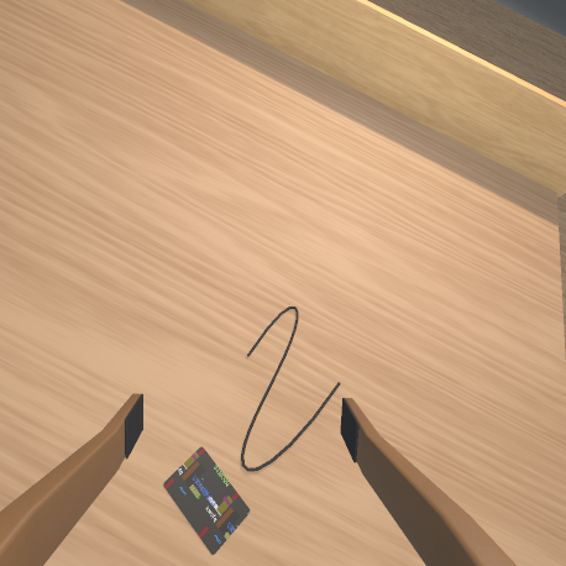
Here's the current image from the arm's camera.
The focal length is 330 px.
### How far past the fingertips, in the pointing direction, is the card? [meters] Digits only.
0.174

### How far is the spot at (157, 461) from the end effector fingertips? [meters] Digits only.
0.267

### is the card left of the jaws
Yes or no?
Yes.

